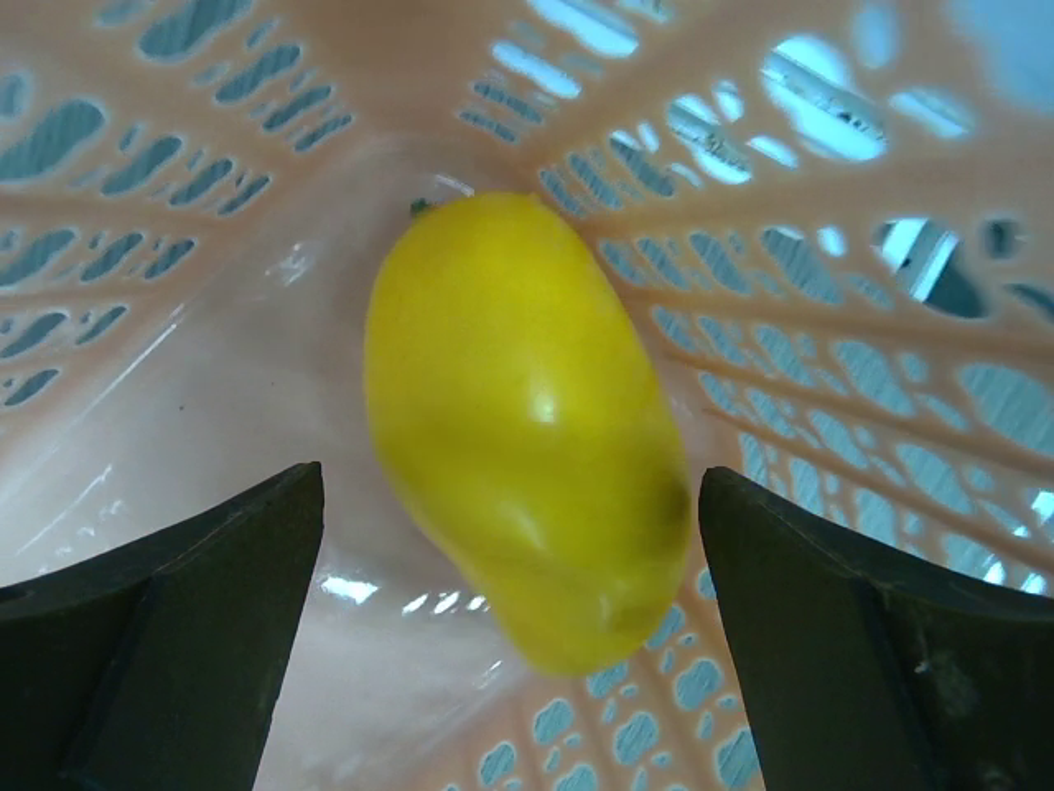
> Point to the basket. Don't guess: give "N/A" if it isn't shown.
198,246
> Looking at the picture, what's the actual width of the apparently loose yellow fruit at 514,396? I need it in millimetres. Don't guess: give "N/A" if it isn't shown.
61
